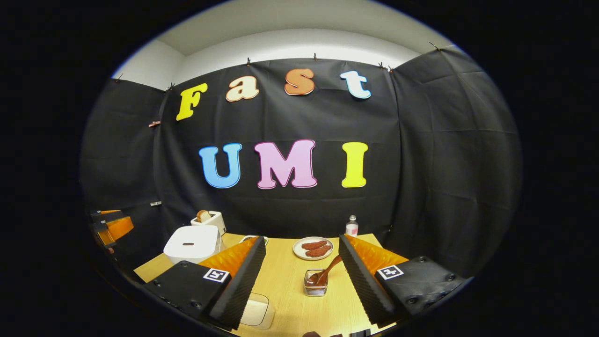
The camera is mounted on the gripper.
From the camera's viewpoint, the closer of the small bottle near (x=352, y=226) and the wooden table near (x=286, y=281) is the wooden table.
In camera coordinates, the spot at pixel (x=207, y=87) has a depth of 31.2 inches.
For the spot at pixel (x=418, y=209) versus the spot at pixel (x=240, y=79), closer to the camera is the spot at pixel (x=418, y=209).
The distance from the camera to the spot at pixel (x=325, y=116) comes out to 33.5 inches.
